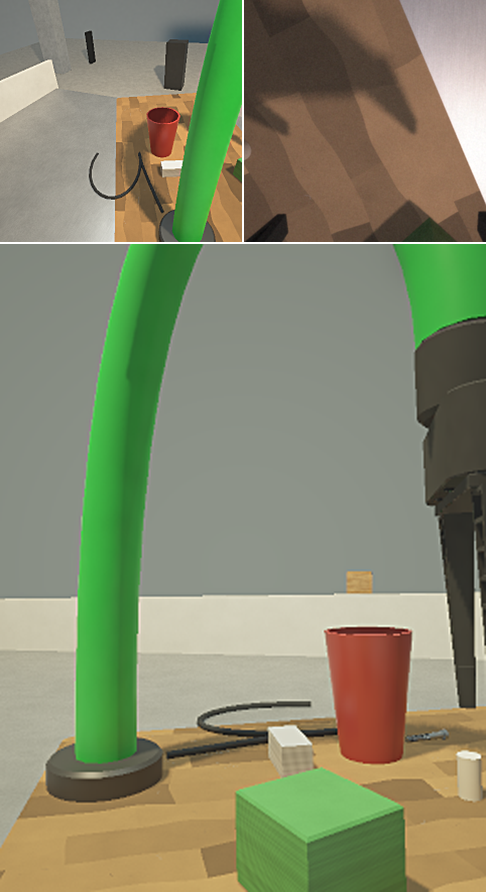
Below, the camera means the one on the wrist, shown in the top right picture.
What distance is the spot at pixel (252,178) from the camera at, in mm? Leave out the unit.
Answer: 202
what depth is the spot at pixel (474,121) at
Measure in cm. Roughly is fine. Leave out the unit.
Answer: 17
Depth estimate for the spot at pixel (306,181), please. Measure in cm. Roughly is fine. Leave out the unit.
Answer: 20
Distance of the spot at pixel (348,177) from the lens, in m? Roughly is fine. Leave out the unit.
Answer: 0.19
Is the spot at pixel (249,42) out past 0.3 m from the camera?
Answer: No.
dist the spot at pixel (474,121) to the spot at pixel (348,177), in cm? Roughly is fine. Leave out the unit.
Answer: 10
